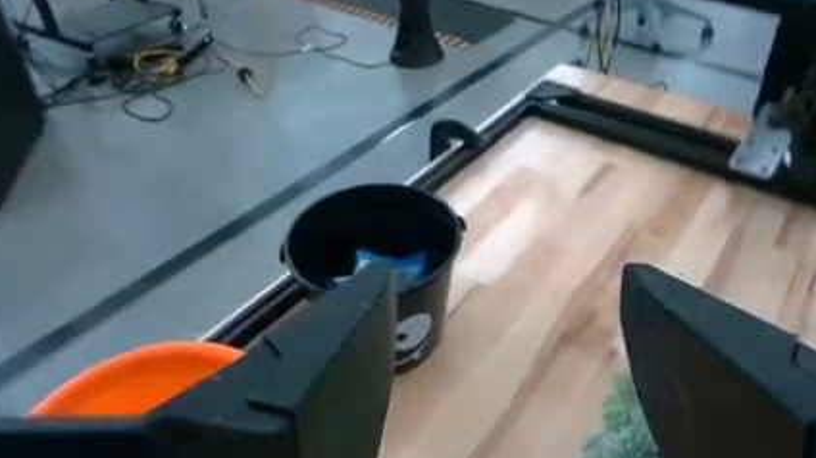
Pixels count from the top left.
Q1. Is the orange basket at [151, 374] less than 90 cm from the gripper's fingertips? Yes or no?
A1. yes

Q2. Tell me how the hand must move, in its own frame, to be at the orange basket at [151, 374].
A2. 20.7 cm to the left, then 19.9 cm down, then 23.7 cm forward

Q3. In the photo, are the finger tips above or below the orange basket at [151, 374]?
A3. above

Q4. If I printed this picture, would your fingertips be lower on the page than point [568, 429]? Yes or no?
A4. no

